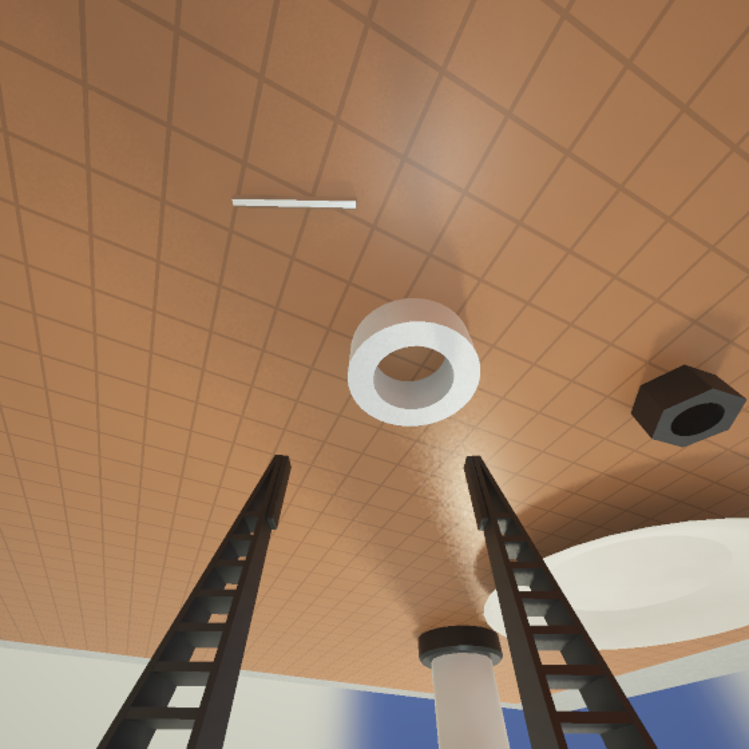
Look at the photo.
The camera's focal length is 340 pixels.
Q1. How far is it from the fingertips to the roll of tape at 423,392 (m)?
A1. 0.038 meters.

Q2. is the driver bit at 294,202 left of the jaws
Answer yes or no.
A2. Yes.

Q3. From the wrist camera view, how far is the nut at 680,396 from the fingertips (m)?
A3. 0.132 meters.

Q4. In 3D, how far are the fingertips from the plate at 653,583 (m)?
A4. 0.307 meters.

